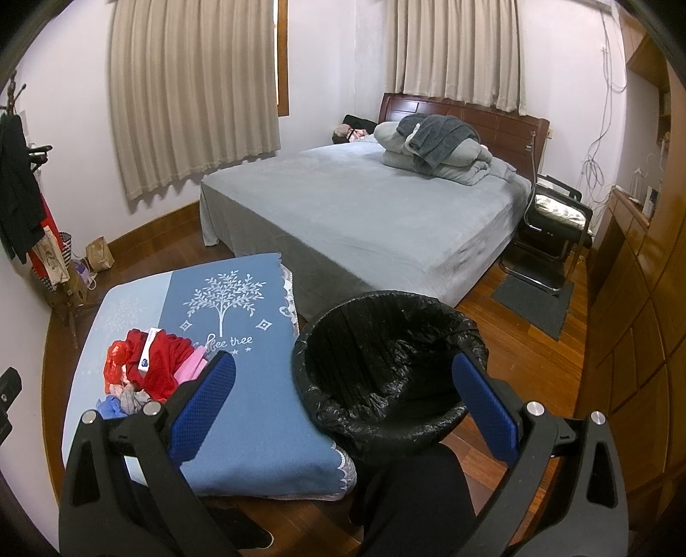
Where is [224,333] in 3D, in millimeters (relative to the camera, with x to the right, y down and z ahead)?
(-249, 106, 496)

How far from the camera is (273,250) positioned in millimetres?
1126

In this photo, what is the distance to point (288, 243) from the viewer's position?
3.281 feet

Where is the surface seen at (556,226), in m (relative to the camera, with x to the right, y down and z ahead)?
(1.233, -0.321, 1.140)

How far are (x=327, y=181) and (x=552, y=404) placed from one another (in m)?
1.57

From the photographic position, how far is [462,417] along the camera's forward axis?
327 millimetres

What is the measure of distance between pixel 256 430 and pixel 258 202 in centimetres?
107.2

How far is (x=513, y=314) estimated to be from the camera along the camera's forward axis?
3.924ft

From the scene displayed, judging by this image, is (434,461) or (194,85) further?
(194,85)

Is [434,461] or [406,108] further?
[406,108]

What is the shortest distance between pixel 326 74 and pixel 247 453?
3.26m

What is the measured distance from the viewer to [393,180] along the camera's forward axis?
142.8 cm

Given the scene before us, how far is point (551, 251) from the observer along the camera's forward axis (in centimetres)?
157.7

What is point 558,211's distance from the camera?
117.1 cm

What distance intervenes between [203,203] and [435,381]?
6.184ft

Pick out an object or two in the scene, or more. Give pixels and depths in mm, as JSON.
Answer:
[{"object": "black bag", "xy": [386, 368], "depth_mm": 572}, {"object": "grey bed", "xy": [364, 214], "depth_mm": 1021}, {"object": "black chair", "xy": [549, 227], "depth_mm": 1184}]

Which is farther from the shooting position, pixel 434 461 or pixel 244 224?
pixel 244 224

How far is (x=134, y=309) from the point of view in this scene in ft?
1.74
